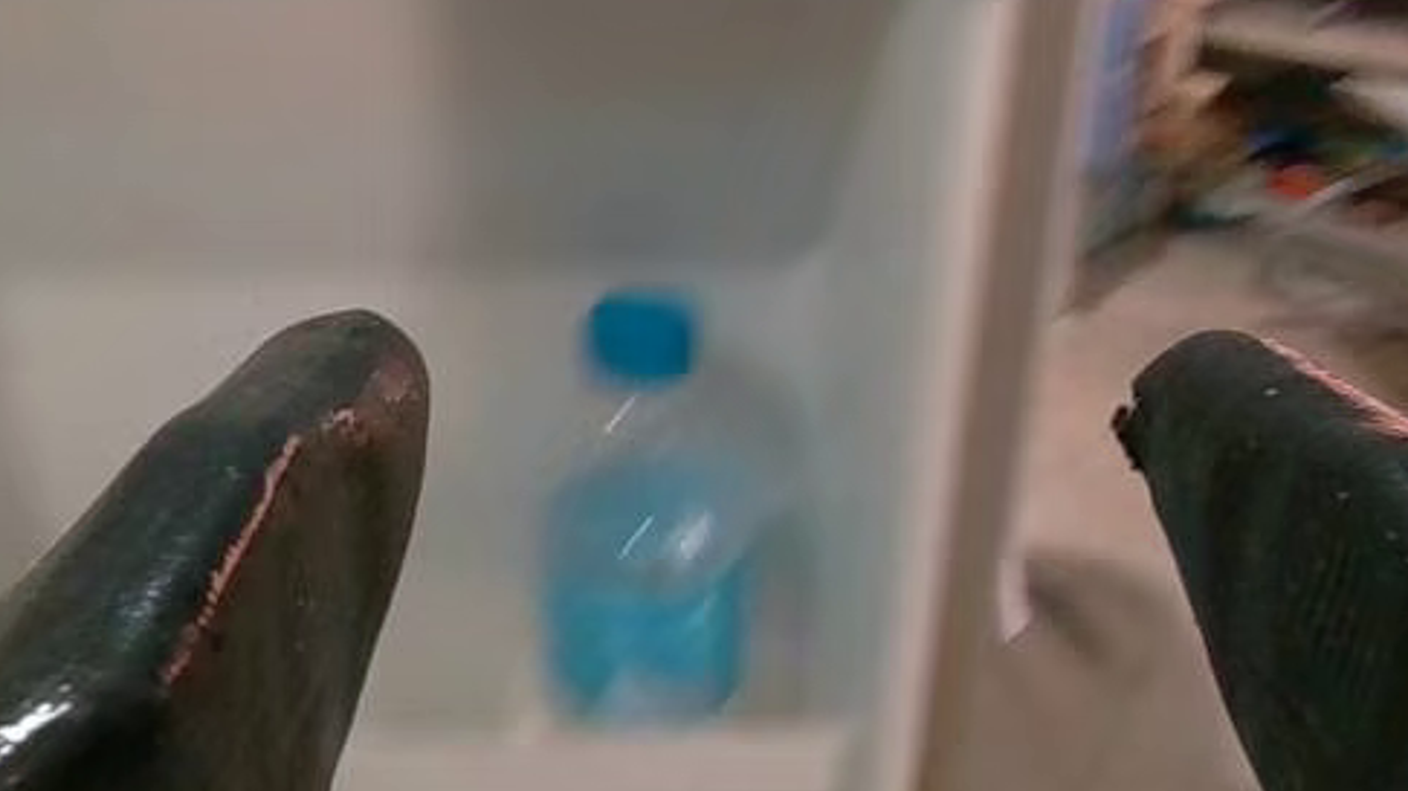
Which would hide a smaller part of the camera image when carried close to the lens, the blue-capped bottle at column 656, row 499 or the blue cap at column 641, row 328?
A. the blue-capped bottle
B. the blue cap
B
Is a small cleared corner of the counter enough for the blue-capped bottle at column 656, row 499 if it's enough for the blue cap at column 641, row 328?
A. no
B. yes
A
